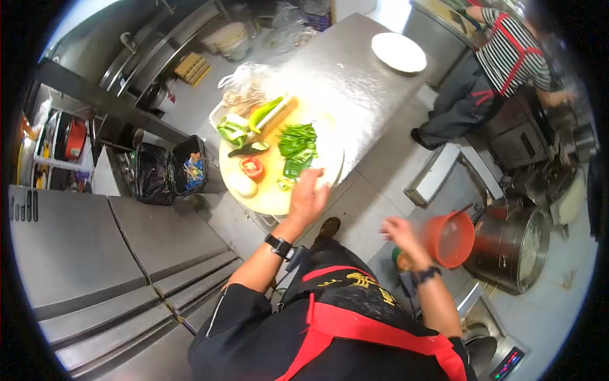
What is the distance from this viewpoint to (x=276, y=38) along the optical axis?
1553 mm

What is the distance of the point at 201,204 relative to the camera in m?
1.43

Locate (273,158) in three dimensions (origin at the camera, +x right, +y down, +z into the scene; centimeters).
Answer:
(-10.6, -10.9, 61.0)

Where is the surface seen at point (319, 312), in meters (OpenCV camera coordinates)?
(0.014, 0.142, 0.202)

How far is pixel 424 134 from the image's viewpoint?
1303mm

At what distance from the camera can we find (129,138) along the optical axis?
4.399 feet

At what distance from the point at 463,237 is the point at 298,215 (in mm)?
1342

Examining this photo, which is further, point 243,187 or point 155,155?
point 155,155

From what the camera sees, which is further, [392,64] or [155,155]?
[155,155]

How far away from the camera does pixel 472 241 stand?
1073mm

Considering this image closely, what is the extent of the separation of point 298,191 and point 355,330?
310mm

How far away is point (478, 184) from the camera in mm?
1253

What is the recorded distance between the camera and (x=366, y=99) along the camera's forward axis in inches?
24.78

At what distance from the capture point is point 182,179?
1.17 m

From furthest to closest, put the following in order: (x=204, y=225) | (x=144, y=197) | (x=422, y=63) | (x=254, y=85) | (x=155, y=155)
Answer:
(x=204, y=225), (x=155, y=155), (x=144, y=197), (x=422, y=63), (x=254, y=85)

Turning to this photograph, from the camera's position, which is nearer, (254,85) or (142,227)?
(254,85)

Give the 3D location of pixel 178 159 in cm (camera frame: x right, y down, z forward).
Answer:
(-94.5, -24.8, 119.1)

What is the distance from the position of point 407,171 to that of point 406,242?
3.984 ft

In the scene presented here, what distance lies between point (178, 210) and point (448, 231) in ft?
5.86

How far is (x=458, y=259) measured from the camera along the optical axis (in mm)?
1116

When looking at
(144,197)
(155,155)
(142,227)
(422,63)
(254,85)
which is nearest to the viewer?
(254,85)

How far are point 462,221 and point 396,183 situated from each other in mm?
620

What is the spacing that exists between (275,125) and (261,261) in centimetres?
43.7
